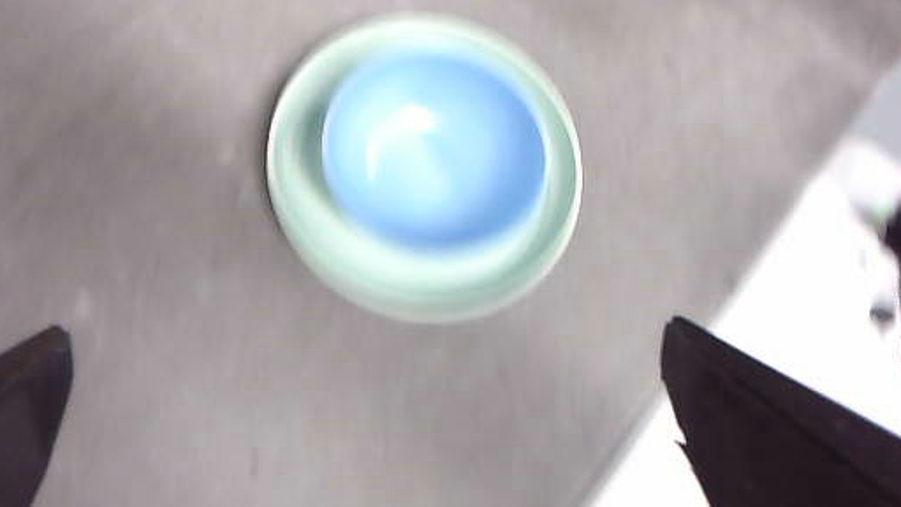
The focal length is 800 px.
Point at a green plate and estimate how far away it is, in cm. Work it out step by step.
Position in the image: (410, 284)
Edge pixels: (268, 169), (581, 169)
Apparent size = 581 - 268 = 313 px
True size ~ 20.3 cm
Distance from the camera = focal length * true size / apparent size = 800 * 20.3 / 313 = 51.9 cm
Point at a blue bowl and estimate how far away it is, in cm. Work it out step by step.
Position in the image: (433, 146)
Edge pixels: (322, 148), (544, 148)
Apparent size = 544 - 322 = 222 px
True size ~ 13.7 cm
Distance from the camera = focal length * true size / apparent size = 800 * 13.7 / 222 = 49.4 cm
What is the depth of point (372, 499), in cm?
44.9
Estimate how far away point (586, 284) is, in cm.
51.1
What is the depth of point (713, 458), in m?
0.106
